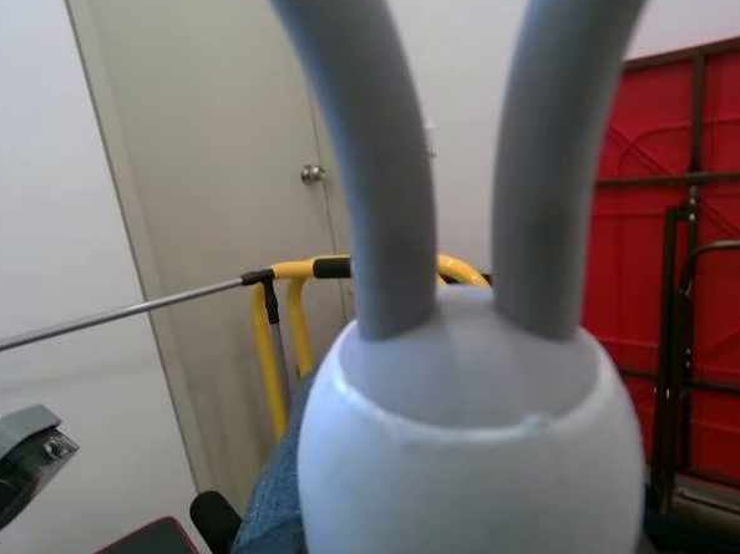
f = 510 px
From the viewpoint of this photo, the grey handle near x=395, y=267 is 6.2 cm away.
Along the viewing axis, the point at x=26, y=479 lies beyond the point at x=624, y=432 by 13.9 cm.
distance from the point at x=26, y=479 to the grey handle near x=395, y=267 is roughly 22.0 cm
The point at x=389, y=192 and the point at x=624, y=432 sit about 4.3 cm from each other.
